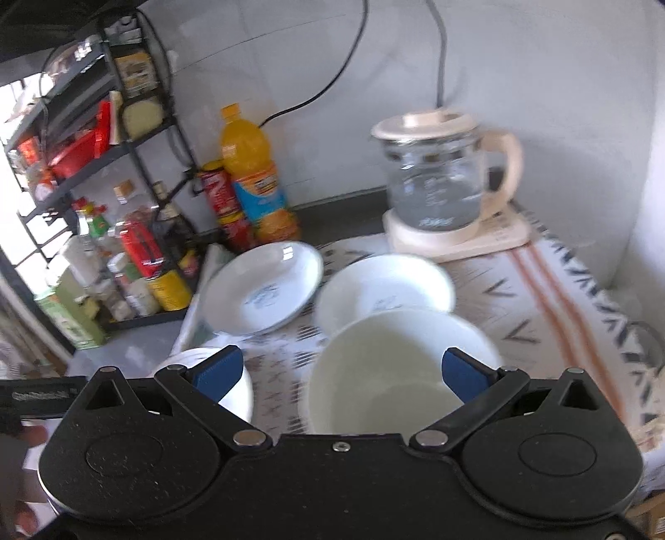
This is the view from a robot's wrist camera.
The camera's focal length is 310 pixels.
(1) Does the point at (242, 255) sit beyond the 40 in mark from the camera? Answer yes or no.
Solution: no
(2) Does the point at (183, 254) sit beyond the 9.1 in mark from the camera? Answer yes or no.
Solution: yes
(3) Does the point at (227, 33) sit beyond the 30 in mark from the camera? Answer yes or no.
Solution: no
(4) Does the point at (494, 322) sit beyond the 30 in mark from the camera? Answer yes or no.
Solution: no
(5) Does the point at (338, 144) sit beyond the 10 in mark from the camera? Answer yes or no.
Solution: yes
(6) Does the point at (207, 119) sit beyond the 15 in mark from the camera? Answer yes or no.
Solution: yes
